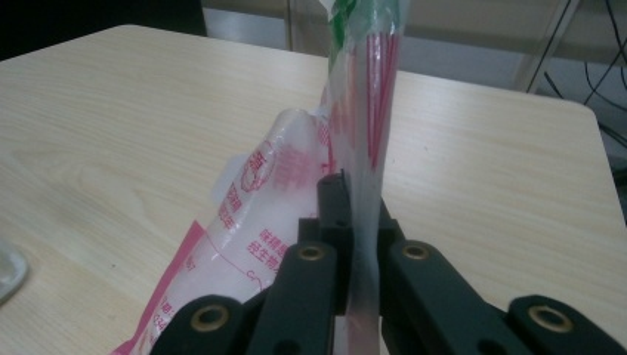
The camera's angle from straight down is 49 degrees.
